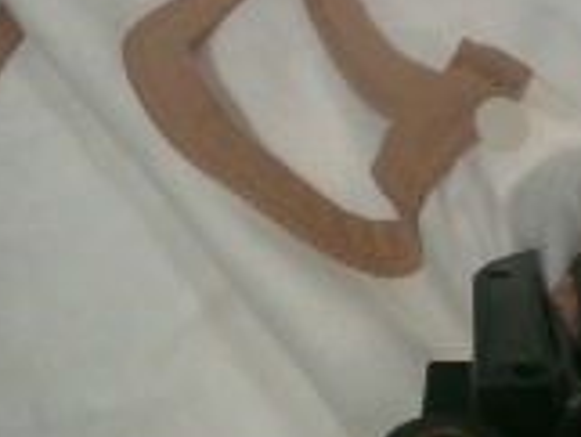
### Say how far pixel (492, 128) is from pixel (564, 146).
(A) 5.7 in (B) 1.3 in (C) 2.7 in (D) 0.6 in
D

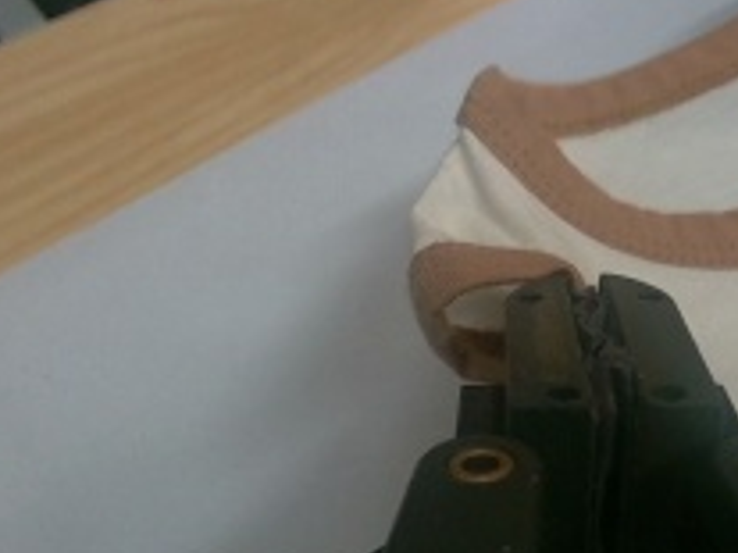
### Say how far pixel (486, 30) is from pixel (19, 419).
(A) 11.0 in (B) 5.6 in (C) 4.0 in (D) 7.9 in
B

